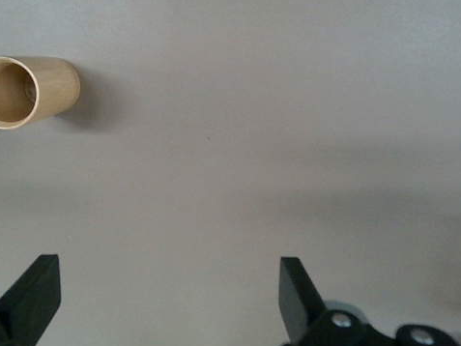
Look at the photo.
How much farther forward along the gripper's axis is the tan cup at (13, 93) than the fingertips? Roughly 12.1 inches.
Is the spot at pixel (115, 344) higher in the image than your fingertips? No.
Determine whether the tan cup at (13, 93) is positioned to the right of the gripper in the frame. No.
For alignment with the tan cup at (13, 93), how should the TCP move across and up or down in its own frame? Left by 8.5 inches and up by 2.7 inches.
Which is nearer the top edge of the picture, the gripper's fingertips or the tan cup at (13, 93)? The tan cup at (13, 93).
